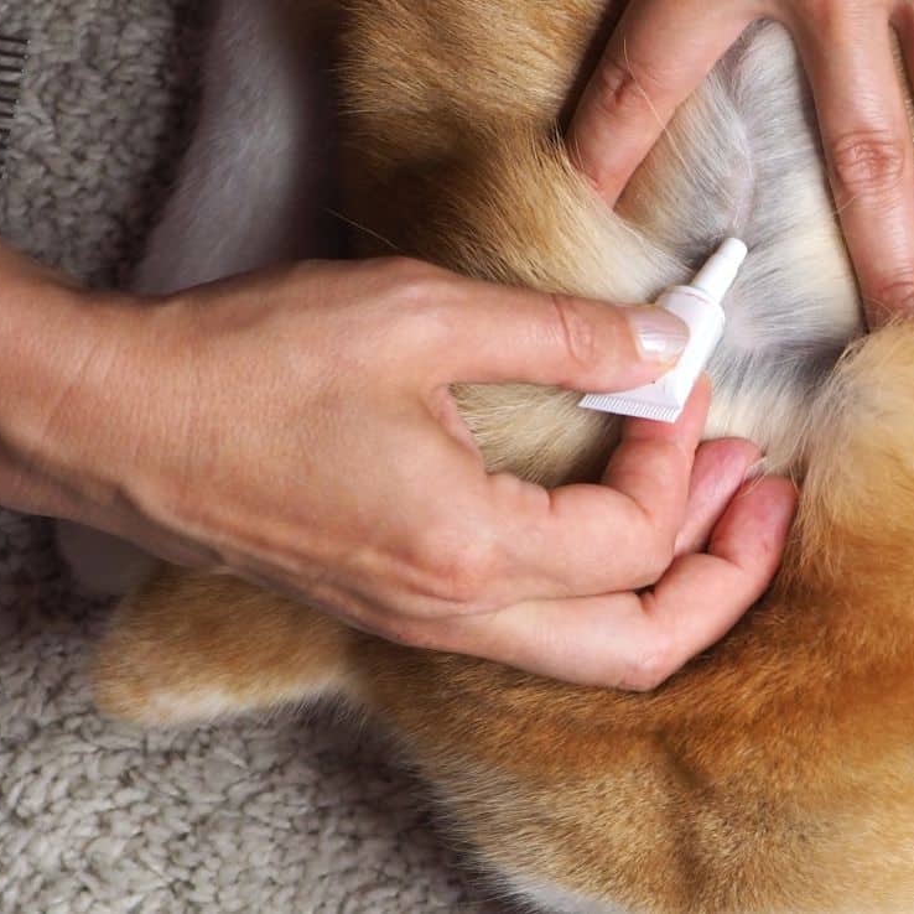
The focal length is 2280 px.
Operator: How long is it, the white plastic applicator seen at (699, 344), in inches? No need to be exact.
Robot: 2 inches
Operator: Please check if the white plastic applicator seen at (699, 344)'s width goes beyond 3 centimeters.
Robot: no
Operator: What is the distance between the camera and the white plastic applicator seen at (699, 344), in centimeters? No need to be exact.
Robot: 59 centimeters
